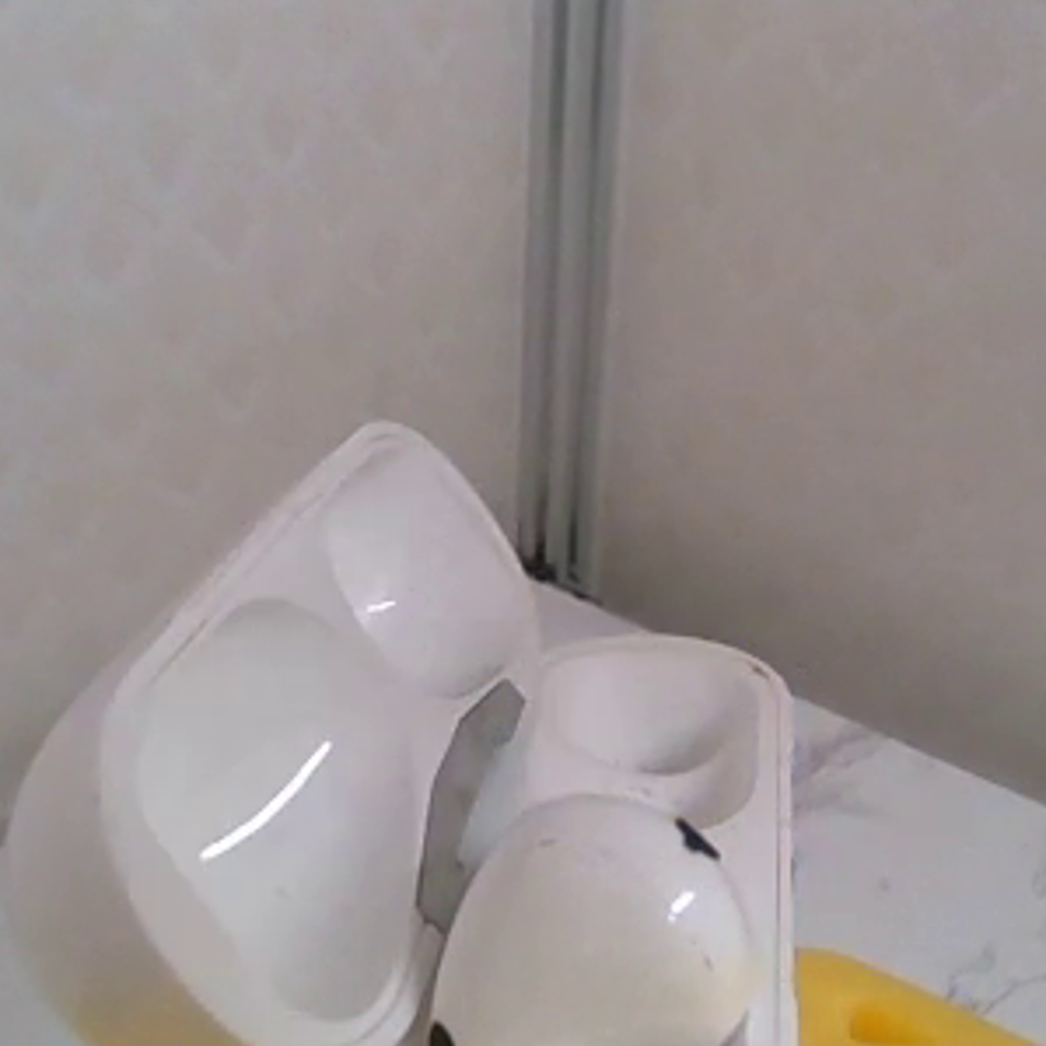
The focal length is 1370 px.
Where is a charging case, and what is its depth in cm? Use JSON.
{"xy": [246, 848], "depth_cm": 6.5}
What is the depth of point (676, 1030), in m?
0.064
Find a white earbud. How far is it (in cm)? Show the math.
Location: (596, 970)
Edges: (448, 935), (721, 1044)
Size in the image = √((721 − 448)² + (1044 − 935)²) = 294 px
Actual size ≈ 1.4 cm
Distance = focal length × actual size ÷ size in the image = 1370 × 1.4 ÷ 294 = 6.5 cm
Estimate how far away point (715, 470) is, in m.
0.773
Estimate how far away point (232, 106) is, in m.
0.568
